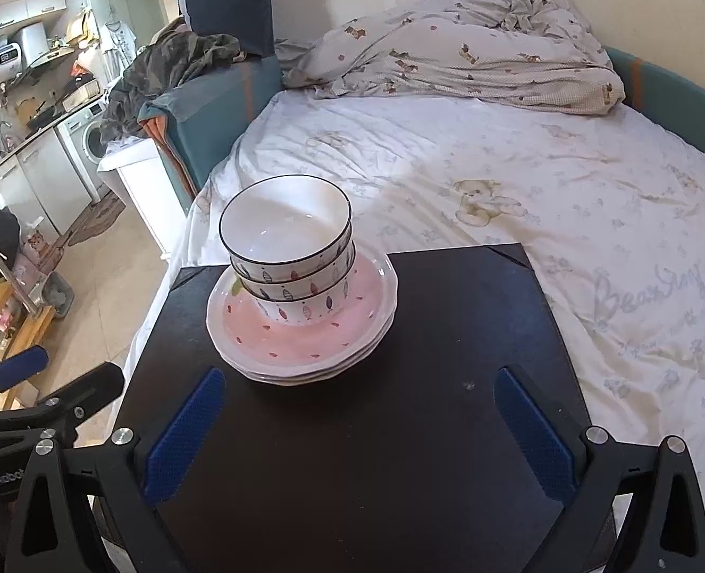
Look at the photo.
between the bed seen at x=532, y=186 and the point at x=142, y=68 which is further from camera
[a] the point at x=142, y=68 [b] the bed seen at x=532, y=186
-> [a] the point at x=142, y=68
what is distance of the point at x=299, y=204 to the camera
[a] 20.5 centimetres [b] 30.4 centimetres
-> [b] 30.4 centimetres
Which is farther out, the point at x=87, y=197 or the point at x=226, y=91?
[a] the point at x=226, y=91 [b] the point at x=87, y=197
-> [b] the point at x=87, y=197
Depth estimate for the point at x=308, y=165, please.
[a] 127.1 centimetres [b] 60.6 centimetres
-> [b] 60.6 centimetres
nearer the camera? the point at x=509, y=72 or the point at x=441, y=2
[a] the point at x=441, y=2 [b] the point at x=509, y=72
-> [b] the point at x=509, y=72
